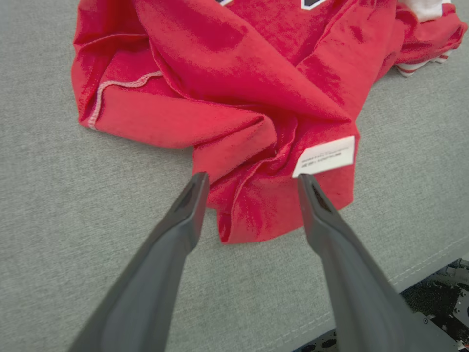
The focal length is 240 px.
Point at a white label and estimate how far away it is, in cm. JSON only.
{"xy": [325, 157], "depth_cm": 13.0}
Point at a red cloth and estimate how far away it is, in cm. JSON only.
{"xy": [271, 66], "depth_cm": 13.2}
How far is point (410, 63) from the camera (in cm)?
21.7
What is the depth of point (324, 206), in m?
0.09
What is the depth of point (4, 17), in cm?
19.9
